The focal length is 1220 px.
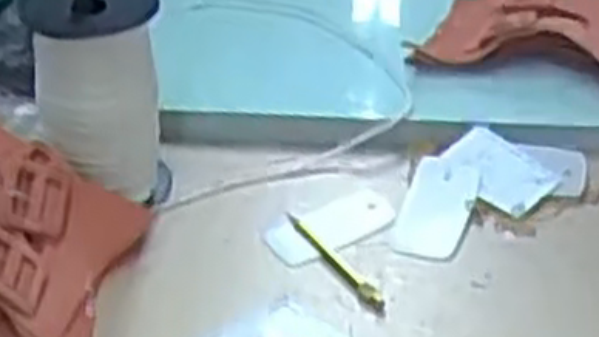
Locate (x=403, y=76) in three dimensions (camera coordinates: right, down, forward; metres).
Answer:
(0.089, -0.079, 1.047)

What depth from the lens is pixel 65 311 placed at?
83.2cm

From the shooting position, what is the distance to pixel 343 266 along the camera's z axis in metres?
0.89

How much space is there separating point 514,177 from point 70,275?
0.35m

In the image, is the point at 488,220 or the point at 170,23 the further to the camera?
the point at 170,23

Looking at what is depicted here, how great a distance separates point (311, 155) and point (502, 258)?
0.613 ft

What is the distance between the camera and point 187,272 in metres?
0.90

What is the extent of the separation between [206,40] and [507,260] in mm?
418

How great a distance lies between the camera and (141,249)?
91.9 centimetres

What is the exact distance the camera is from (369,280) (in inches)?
34.38

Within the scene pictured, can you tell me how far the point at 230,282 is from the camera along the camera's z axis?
0.89m

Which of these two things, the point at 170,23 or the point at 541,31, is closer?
the point at 541,31

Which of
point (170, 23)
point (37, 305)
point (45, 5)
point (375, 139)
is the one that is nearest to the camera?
point (37, 305)

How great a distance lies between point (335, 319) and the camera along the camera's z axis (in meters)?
0.84

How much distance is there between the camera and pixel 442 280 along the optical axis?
87.9 cm

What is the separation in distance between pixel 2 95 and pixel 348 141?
0.30 meters

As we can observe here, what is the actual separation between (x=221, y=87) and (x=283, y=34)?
0.287 feet

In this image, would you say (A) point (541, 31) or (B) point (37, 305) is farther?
(A) point (541, 31)

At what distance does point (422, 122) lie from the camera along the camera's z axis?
1.00m

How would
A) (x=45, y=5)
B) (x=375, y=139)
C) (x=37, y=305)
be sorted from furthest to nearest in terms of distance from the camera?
(x=375, y=139) → (x=45, y=5) → (x=37, y=305)

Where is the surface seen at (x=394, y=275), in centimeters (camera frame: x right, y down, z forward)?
(6.8, 7.7, 87.6)

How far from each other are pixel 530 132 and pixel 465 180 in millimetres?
82

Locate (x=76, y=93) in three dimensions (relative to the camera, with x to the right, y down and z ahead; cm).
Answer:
(-16.6, -5.6, 93.1)
